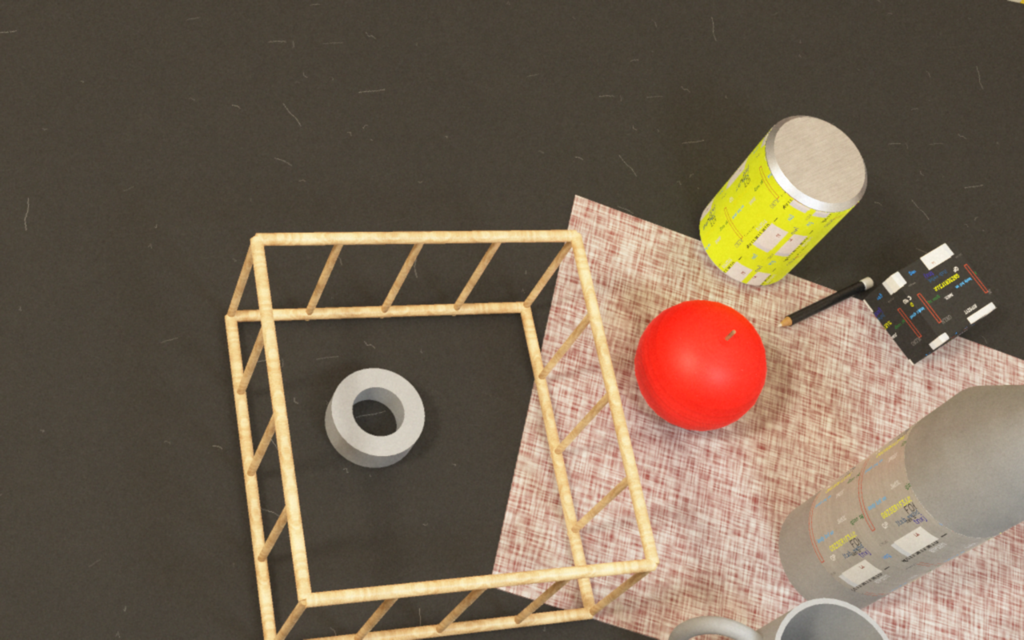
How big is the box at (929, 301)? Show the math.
Physical span ≈ 7.6 cm
Opposite edges: (889, 333), (973, 269)
Span in pixels = √((973 − 889)² + (333 − 269)²) = 106 px
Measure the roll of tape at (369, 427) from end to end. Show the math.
Physical span ≈ 6.0 cm
Opposite edges: (353, 461), (396, 374)
Span in pixels = √((396 − 353)² + (461 − 374)²) = 97 px
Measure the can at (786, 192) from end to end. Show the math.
Physical span ≈ 12.5 cm
Opposite edges: (715, 265), (845, 134)
Span in pixels = √((845 − 715)² + (265 − 134)²) = 185 px
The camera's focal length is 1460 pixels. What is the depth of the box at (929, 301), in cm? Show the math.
Depth = focal length × physical span / span in pixels = 1460 × 7.6 / 106 = 104.7 cm
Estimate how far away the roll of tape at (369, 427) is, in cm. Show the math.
Depth = focal length × physical span / span in pixels = 1460 × 6.0 / 97 = 90.3 cm
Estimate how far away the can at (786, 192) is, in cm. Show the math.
Depth = focal length × physical span / span in pixels = 1460 × 12.5 / 185 = 98.6 cm
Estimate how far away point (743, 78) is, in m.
1.116
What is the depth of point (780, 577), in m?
0.927
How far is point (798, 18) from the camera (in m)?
1.165
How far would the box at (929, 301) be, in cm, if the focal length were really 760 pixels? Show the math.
Depth = focal length × physical span / span in pixels = 760 × 7.6 / 106 = 54.5 cm
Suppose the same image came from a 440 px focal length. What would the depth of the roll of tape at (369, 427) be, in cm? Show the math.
Depth = focal length × physical span / span in pixels = 440 × 6.0 / 97 = 27.2 cm
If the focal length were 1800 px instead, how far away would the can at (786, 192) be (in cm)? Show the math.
Depth = focal length × physical span / span in pixels = 1800 × 12.5 / 185 = 121.6 cm
